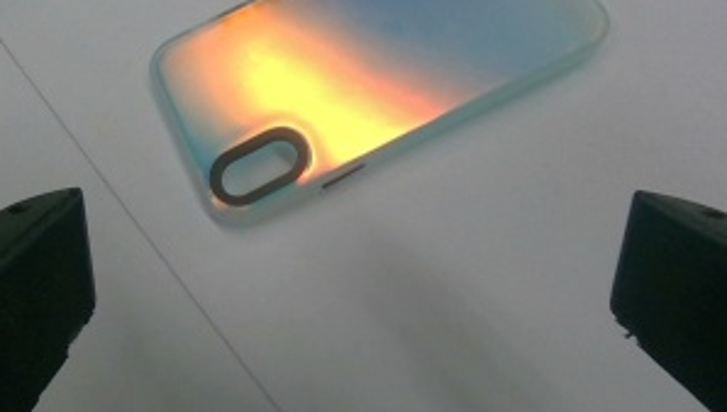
point 32,152 depth value (centimeters) ... 17.8
point 525,88 camera range (centimeters) ... 18.6
lens-to-point 269,88 distance (centimeters) ... 18.0
